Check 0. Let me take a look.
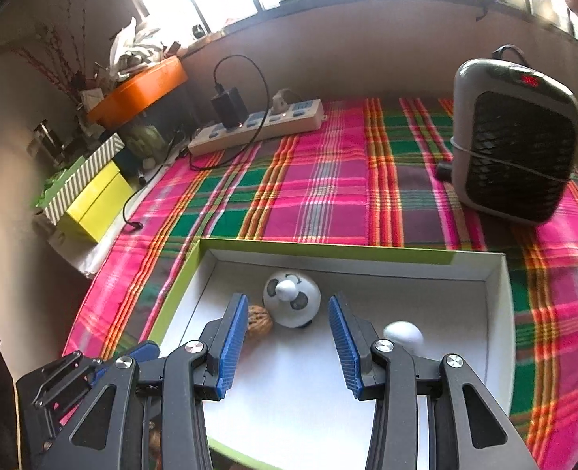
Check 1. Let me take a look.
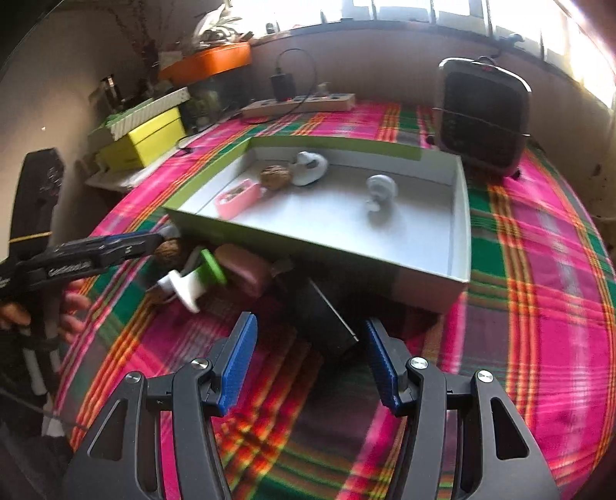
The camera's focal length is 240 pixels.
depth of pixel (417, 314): 13 centimetres
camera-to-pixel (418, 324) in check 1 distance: 12 centimetres
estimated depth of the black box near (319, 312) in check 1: 11 centimetres
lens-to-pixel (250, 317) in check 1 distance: 11 centimetres
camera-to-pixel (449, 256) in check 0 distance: 13 centimetres
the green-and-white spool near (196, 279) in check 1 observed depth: 14 centimetres
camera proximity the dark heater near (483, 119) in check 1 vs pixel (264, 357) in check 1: pixel (264, 357) in check 1
